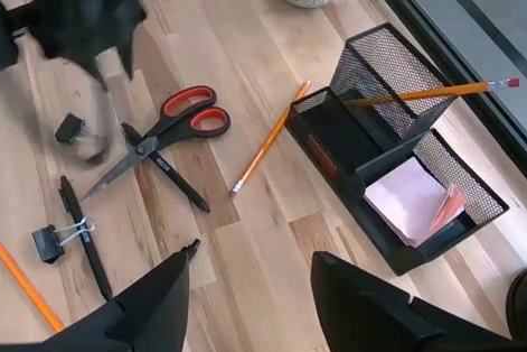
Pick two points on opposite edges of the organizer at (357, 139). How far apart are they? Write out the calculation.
Actual span ≈ 21.1 cm
Opposite edges: (337, 65), (466, 236)
Span in pixels = √((466 - 337)² + (236 - 65)²) = 214 px
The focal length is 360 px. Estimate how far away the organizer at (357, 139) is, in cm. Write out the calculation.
Depth = focal length · actual span / span in pixels = 360 · 21.1 / 214 = 35.5 cm
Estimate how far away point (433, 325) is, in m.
0.063
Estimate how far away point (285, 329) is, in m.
0.328
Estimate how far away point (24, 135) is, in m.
0.401
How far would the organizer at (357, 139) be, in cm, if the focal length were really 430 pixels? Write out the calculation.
Depth = focal length · actual span / span in pixels = 430 · 21.1 / 214 = 42.4 cm
